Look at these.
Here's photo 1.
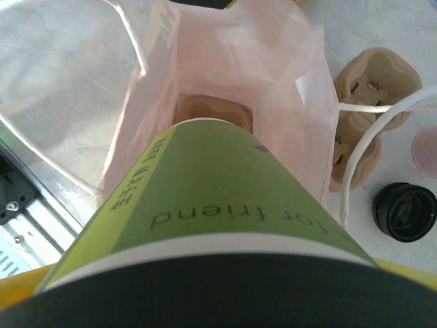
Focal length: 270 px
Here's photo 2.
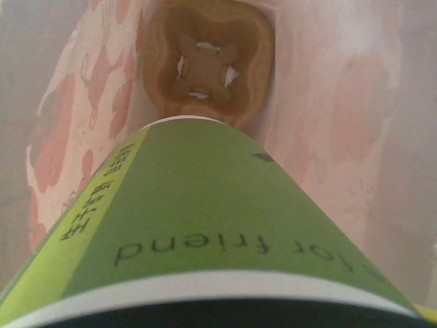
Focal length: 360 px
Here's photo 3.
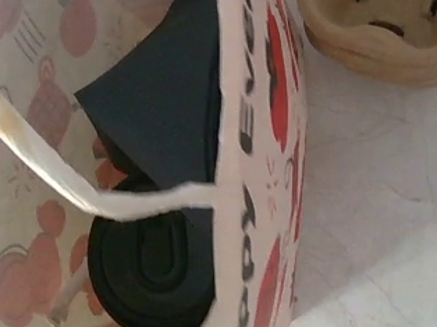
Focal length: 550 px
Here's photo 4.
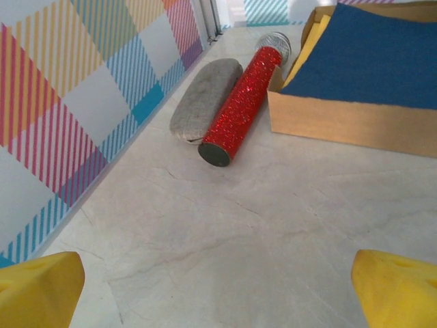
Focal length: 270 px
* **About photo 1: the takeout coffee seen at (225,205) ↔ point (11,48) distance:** 20.2 inches
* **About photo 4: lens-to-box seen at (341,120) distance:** 10.1 inches
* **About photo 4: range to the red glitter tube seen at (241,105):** 12.0 inches
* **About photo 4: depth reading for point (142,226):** 10.6 inches
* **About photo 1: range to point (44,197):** 15.7 inches
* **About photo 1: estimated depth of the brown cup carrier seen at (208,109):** 15.2 inches
